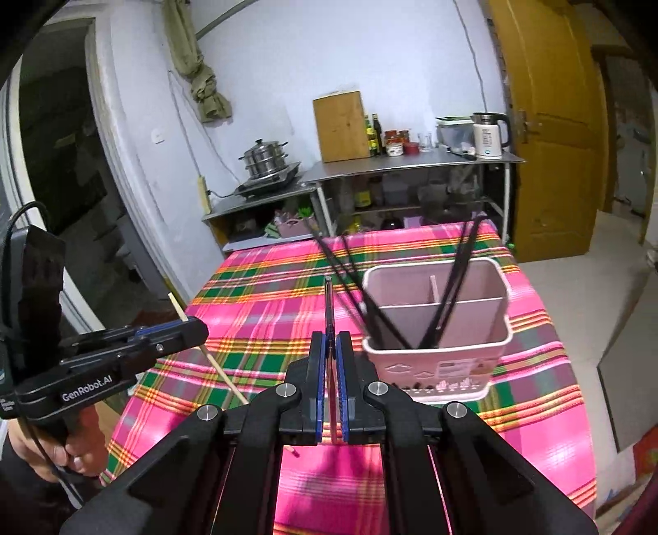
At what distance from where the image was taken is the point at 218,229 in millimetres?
1510

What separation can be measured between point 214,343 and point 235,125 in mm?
1649

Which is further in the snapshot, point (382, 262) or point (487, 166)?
point (487, 166)

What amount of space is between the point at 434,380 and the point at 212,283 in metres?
0.592

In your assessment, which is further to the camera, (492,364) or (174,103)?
(174,103)

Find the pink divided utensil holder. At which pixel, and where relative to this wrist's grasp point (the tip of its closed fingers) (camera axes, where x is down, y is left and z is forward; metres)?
(473, 325), offset (0.016, -0.156, 0.109)

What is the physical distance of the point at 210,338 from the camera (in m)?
0.458

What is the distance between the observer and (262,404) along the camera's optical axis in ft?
0.232

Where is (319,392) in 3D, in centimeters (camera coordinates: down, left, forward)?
(3.9, 0.3, 8.0)

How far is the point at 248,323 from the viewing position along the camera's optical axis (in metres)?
0.473

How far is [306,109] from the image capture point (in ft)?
4.524

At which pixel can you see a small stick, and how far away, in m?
[291,449], 0.254 m

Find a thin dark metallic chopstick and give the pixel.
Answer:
[328,305]

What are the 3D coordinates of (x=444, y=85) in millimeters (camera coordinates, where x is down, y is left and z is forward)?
(-1182, -726, 1109)

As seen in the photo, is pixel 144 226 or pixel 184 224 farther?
pixel 184 224

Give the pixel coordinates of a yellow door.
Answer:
[551,124]

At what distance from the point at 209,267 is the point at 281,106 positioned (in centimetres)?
116.3

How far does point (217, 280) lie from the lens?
0.652 metres

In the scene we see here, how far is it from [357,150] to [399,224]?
0.542m

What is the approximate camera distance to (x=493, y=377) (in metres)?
0.258

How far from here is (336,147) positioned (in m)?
1.456
